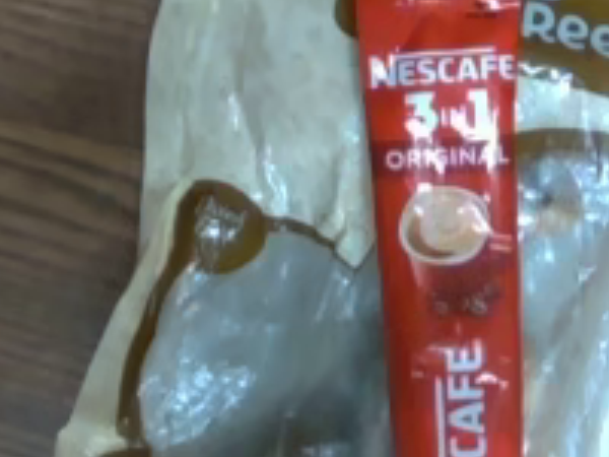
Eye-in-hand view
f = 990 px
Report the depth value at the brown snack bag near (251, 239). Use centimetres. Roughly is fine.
about 23 cm
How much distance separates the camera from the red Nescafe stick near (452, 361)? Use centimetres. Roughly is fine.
about 21 cm
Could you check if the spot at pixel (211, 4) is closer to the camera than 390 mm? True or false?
true
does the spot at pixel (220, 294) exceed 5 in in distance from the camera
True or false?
true
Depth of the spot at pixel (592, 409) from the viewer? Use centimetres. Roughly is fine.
about 23 cm
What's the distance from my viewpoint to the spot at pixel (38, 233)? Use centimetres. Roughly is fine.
about 25 cm
